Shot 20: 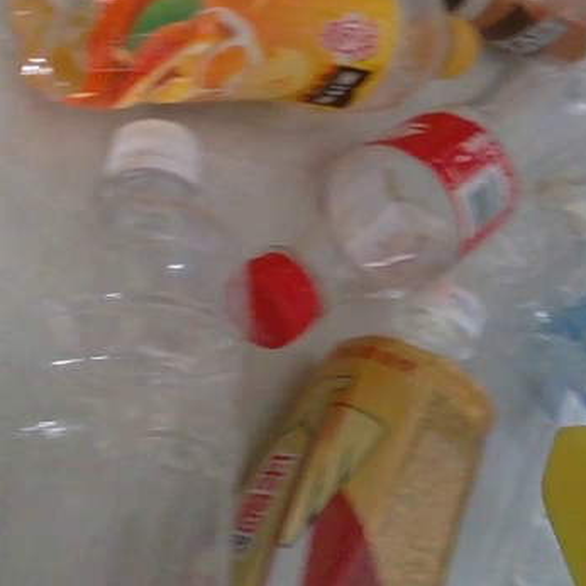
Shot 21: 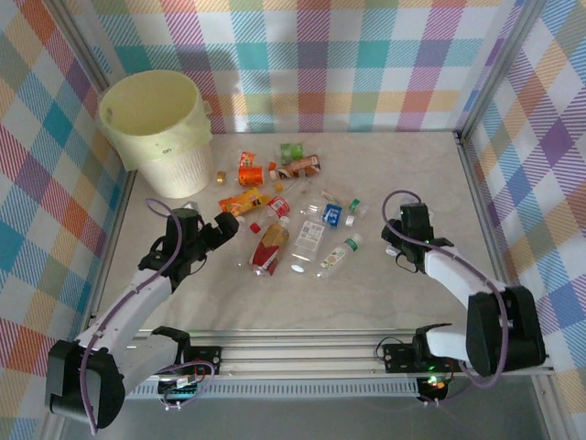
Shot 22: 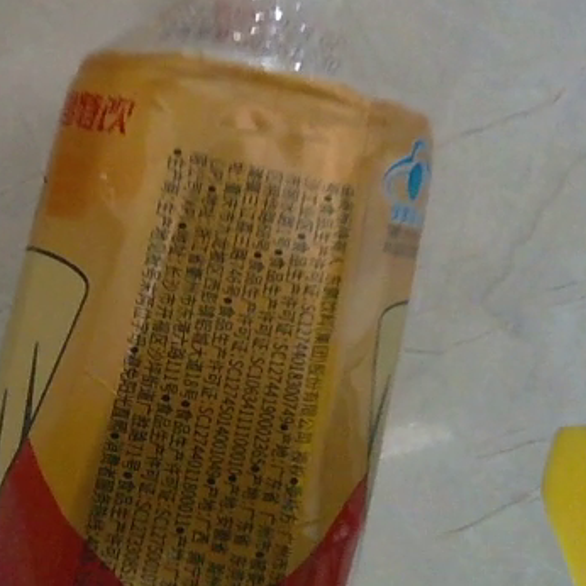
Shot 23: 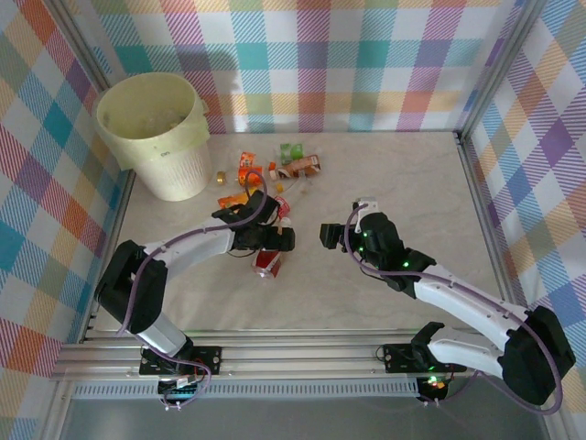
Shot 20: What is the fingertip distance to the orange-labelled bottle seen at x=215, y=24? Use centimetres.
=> 13.9
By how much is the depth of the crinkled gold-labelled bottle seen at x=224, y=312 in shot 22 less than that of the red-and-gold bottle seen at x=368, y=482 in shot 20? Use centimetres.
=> 11.1
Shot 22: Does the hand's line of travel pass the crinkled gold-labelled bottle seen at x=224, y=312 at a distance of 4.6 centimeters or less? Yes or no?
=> yes
